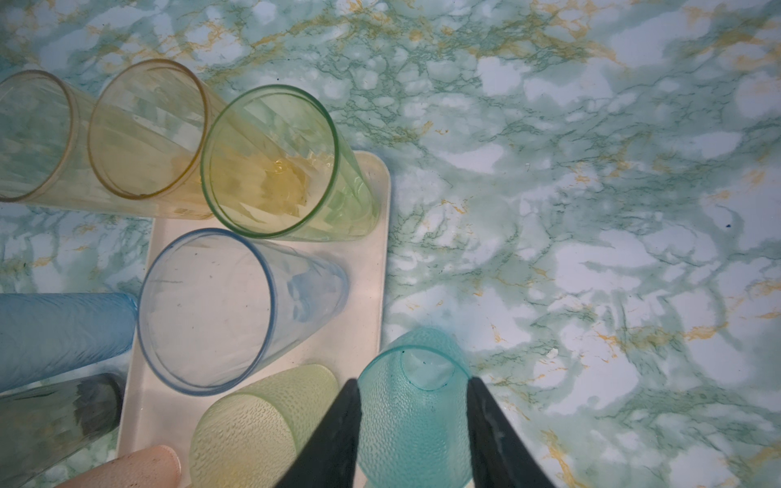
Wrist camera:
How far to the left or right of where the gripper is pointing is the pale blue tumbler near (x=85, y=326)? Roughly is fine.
It comes to 31 cm left.
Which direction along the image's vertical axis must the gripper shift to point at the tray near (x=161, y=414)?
Down, as the camera sees it.
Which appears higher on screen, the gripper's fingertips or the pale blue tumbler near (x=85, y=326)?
In the 2D image, the pale blue tumbler near (x=85, y=326) appears higher than the gripper's fingertips.
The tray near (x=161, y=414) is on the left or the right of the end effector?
For the tray near (x=161, y=414), it's left.
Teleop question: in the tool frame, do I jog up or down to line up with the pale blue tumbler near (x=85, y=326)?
Go down.
